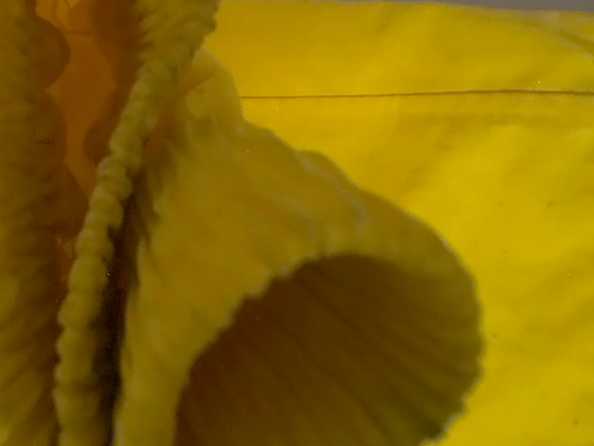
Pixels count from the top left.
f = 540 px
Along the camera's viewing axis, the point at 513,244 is 228 millimetres out.
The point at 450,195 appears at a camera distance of 223 millimetres.
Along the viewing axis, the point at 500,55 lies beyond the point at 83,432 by 154 millimetres.
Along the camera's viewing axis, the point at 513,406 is 236 millimetres out.
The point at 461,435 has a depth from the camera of 236 millimetres.
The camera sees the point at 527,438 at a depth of 238 millimetres.
